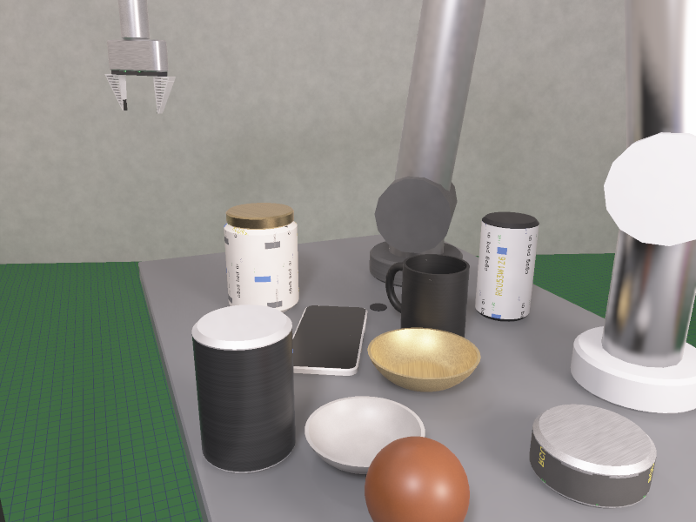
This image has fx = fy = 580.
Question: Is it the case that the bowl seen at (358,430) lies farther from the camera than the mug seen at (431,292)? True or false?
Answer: false

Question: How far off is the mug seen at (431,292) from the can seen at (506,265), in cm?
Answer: 12.5 centimeters

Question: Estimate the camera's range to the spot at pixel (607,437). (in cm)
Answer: 42.7 centimeters

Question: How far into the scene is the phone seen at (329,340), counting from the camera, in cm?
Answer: 63.6 centimeters

